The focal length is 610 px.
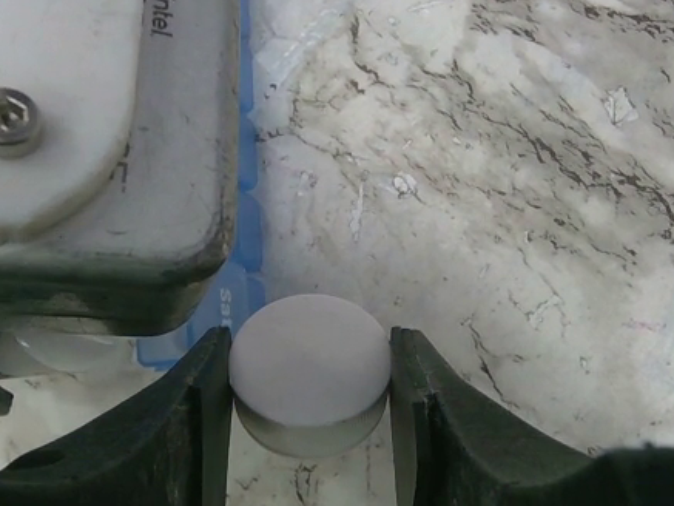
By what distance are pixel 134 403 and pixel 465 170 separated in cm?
13.1

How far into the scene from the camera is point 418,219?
0.195 meters

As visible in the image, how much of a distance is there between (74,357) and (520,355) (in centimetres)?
12.5

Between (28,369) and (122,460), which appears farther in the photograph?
(28,369)

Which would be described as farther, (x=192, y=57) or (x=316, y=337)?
(x=316, y=337)

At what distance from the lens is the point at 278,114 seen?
215 millimetres

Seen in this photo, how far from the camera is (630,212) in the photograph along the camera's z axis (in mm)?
176

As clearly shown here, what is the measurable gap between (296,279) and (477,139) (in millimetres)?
74

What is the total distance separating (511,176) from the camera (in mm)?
188

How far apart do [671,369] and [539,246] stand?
5.0 centimetres

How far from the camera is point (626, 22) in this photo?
7.25 inches

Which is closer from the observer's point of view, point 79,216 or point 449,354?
point 79,216

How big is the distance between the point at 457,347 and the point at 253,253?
7.2cm

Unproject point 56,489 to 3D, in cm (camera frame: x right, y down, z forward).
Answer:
(-2.2, 1.8, 4.6)

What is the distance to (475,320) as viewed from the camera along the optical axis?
0.185 m

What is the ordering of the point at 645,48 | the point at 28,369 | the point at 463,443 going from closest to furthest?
1. the point at 463,443
2. the point at 28,369
3. the point at 645,48

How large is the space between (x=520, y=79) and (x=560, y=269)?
6.1 cm

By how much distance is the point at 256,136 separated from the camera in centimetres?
21.7

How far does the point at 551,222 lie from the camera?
7.18 inches

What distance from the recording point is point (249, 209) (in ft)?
0.655

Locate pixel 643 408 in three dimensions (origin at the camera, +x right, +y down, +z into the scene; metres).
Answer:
(0.086, 0.043, 0.168)

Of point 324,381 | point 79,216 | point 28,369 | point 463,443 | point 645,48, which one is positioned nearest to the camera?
point 79,216

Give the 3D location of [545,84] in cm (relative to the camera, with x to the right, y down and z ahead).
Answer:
(6.5, -5.3, 18.9)
